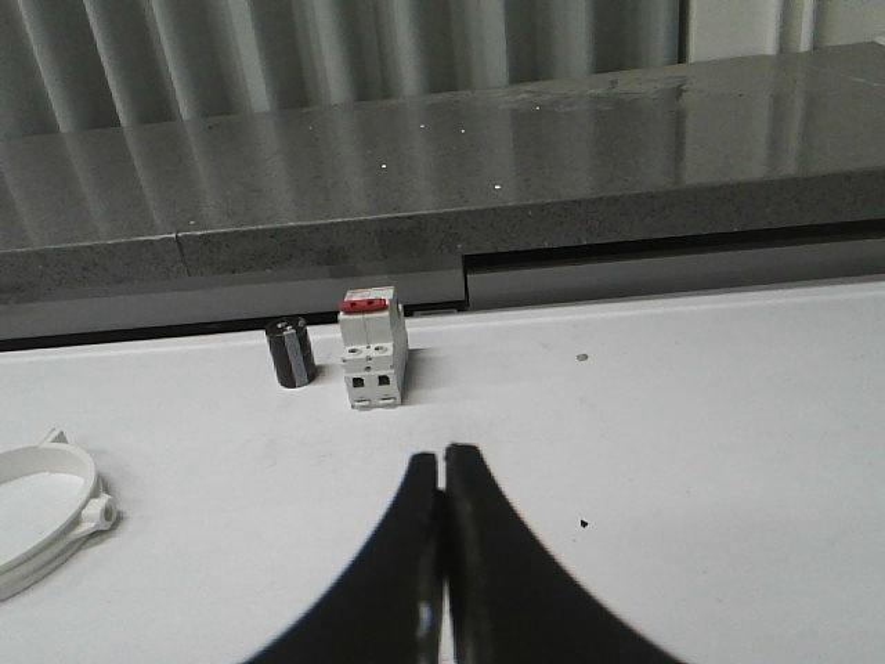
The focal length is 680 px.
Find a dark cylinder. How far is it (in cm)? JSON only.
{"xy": [286, 332], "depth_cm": 48.8}
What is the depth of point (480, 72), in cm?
104.2
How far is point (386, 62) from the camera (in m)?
1.062
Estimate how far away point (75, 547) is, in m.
0.379
